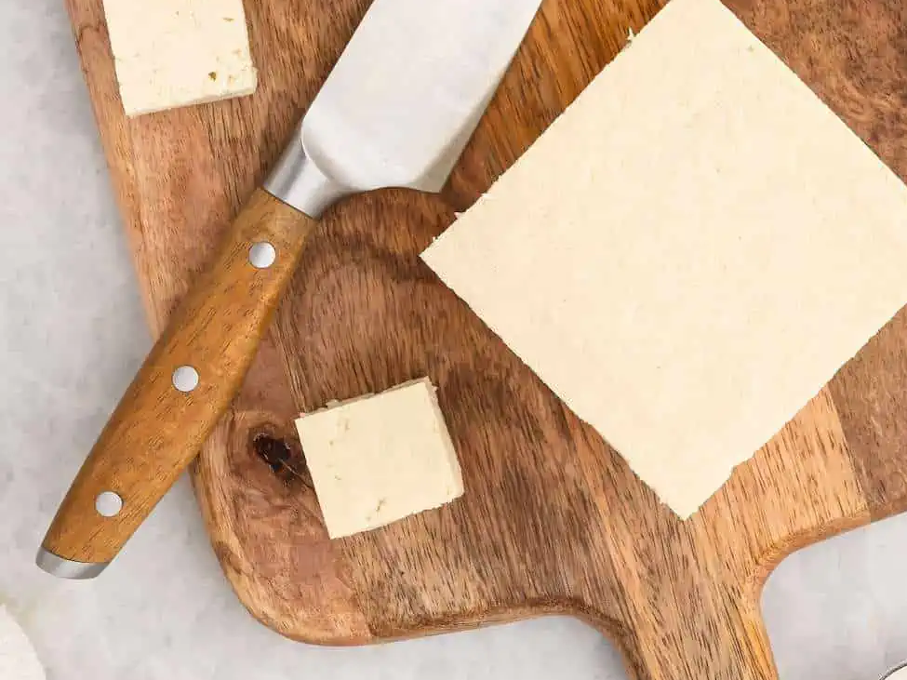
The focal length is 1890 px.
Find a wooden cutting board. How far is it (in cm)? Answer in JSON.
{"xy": [498, 408], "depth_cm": 54.7}
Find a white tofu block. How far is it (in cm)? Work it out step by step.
Pixel: (690, 248)
Edge pixels: (554, 390), (826, 108)
Span in the image = √((826 - 554)² + (390 - 108)²) = 392 px
Actual span ≈ 10.4 cm
Distance = focal length × actual span / span in the image = 1890 × 10.4 / 392 = 50.1 cm
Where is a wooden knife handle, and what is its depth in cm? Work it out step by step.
Pixel: (180, 388)
Edge pixels: (62, 573), (291, 210)
Span in the image = √((291 - 62)² + (573 - 210)²) = 429 px
Actual span ≈ 11.7 cm
Distance = focal length × actual span / span in the image = 1890 × 11.7 / 429 = 51.5 cm
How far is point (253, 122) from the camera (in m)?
0.545
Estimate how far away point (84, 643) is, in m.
0.573
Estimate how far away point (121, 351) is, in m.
0.566
